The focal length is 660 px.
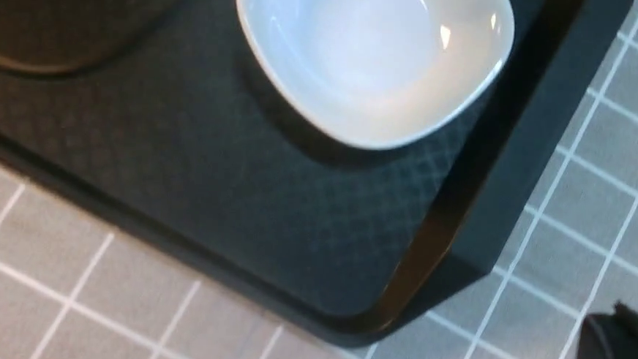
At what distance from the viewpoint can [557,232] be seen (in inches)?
14.72

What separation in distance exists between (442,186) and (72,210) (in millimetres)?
189

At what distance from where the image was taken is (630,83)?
0.39 m

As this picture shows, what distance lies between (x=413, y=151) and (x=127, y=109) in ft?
0.49

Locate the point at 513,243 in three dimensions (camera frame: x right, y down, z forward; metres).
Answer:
(0.110, 0.037, 0.369)

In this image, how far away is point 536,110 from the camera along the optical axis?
1.115 feet

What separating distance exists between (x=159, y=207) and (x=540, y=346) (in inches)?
8.68

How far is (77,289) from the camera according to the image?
0.33 metres

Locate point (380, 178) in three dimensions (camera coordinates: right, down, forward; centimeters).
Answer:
(3.3, 0.0, 35.6)

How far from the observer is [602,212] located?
14.95 inches

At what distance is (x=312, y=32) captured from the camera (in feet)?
1.17

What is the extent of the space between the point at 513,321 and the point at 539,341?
0.02m

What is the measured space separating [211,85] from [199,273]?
9.6cm

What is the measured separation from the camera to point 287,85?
34.5 centimetres

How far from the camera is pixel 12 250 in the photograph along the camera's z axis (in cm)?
32.6

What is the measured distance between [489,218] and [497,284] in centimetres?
5.4

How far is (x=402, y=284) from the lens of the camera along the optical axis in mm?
340

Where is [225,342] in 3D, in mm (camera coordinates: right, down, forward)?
(-47, 82, 338)
